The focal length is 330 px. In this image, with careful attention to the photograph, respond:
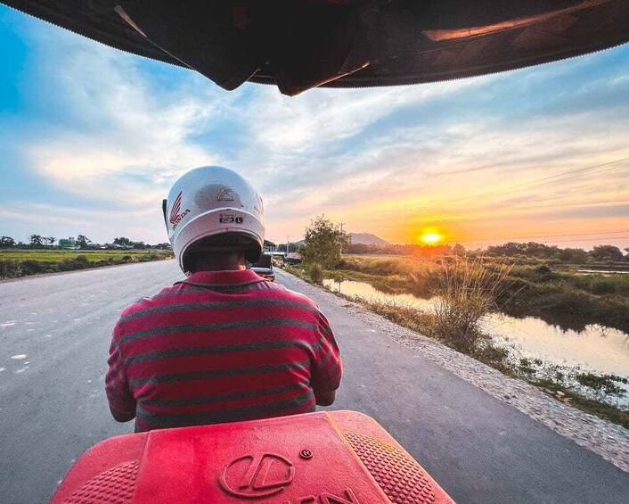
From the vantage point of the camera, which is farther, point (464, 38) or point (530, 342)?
point (530, 342)

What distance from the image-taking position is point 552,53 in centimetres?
179

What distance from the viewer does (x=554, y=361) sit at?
7832mm

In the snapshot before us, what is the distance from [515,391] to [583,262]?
56849mm

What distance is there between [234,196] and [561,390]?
5.44m

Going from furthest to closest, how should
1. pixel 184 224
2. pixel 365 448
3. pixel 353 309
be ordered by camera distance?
pixel 353 309 > pixel 184 224 > pixel 365 448

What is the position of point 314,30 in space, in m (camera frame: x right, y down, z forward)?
(0.00, -1.10, 1.64)

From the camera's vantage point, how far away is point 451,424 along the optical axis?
123 inches

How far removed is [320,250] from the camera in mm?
27516

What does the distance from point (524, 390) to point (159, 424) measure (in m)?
4.44

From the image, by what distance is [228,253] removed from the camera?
4.94ft

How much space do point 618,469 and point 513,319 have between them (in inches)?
545

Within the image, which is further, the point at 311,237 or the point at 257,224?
the point at 311,237

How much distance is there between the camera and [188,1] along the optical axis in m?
1.42

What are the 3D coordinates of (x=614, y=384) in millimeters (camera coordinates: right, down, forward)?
(5700, 2524, 6242)

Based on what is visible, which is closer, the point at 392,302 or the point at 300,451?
the point at 300,451

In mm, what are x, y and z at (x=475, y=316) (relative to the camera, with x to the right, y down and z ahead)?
(3316, 1323, 6770)

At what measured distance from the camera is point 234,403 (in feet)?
3.56

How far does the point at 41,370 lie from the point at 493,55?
597cm

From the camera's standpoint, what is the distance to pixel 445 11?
4.87ft

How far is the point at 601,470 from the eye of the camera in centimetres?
246

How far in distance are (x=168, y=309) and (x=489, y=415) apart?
11.3 ft

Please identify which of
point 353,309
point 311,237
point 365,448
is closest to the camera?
point 365,448
